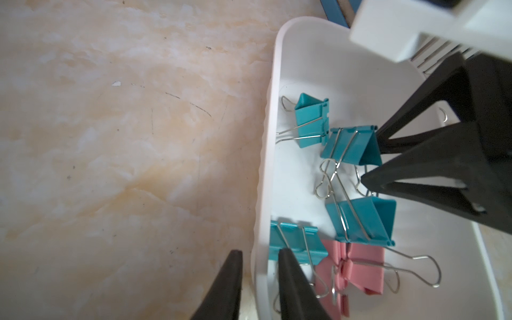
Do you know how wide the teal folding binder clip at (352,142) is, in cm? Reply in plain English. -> The teal folding binder clip at (352,142) is roughly 3.0 centimetres across.
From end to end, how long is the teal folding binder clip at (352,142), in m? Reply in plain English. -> The length of the teal folding binder clip at (352,142) is about 0.045 metres.
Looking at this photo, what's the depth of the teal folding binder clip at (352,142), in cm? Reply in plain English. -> The estimated depth of the teal folding binder clip at (352,142) from the camera is 15.6 centimetres.
